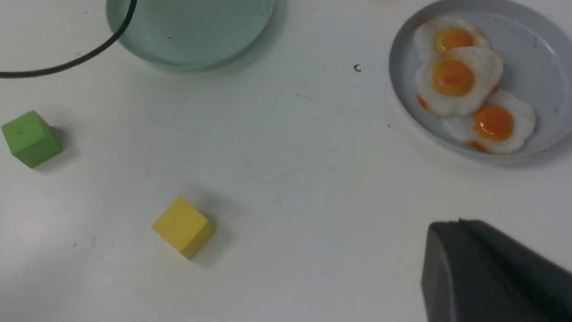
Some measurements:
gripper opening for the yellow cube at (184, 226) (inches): 1.8
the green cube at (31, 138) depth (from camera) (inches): 17.3
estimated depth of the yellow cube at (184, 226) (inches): 15.6
